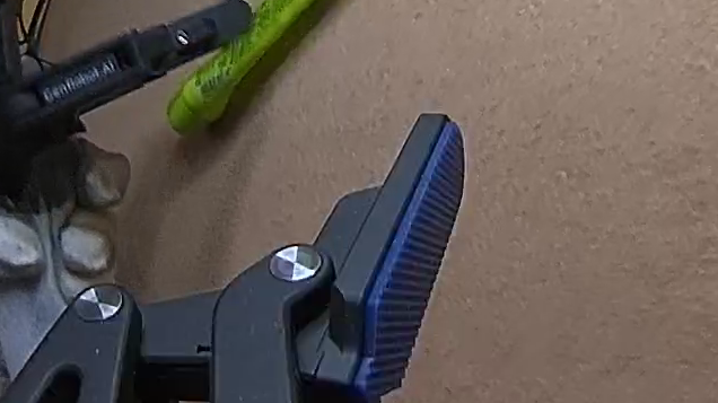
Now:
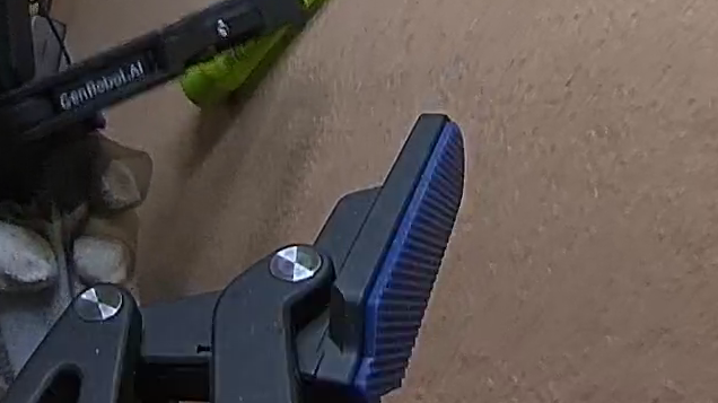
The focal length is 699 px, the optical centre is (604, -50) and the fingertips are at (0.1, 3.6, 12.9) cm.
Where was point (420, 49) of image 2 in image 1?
[398, 96]
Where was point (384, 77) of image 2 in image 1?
[364, 122]
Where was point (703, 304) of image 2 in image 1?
[668, 333]
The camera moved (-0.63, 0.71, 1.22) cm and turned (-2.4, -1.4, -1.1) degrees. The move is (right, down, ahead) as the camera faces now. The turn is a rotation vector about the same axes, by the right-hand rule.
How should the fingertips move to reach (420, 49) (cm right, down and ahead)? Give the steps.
Match in image 1: (398, 96)
Lens distortion: too large to triangulate
Depth by eye ≈ 27.3 cm
Right of the camera ≈ -7.4 cm
Down from the camera ≈ 4.0 cm
From the fingertips = (right, down, depth) - fingertips = (-7.4, 4.0, 27.3) - (0.1, 3.6, 12.9) = (-7.5, 0.4, 14.4) cm
Between the fingers? no
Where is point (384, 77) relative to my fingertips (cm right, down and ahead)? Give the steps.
Match in image 1: (364, 122)
Lens distortion: too large to triangulate
Depth by eye ≈ 27.8 cm
Right of the camera ≈ -9.2 cm
Down from the camera ≈ 5.3 cm
From the fingertips = (right, down, depth) - fingertips = (-9.2, 5.3, 27.8) - (0.1, 3.6, 12.9) = (-9.3, 1.7, 14.9) cm
Between the fingers? no
